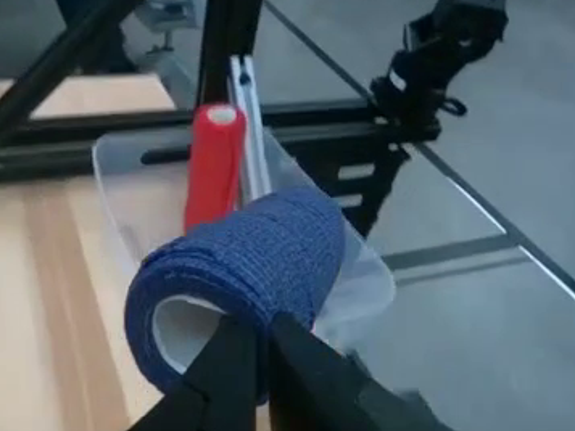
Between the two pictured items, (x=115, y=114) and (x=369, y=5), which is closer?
(x=115, y=114)

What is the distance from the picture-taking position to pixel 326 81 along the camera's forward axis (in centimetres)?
272.4

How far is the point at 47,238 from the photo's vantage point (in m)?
0.385

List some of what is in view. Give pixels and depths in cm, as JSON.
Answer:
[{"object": "blue roll", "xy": [237, 280], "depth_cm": 10.5}, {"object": "red roll", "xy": [213, 163], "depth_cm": 37.1}]

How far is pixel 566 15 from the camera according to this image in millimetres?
4595

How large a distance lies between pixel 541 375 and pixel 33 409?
155.1cm

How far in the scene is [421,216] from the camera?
6.608ft

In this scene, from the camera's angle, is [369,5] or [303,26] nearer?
[303,26]

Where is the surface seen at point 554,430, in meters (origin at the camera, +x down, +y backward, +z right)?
(0.551, -1.391, 0.675)

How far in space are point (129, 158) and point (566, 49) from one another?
13.674 ft

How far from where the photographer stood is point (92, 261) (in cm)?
37.9

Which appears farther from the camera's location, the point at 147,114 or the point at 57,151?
the point at 147,114

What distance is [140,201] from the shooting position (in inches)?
16.92

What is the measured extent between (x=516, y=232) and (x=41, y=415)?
203.1cm

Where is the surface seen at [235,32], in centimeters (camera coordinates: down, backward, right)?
(-15.0, -43.6, -4.4)

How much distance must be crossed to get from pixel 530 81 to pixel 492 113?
2.138 ft

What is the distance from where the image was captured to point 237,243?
11.5cm

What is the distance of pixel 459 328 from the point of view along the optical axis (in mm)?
1601
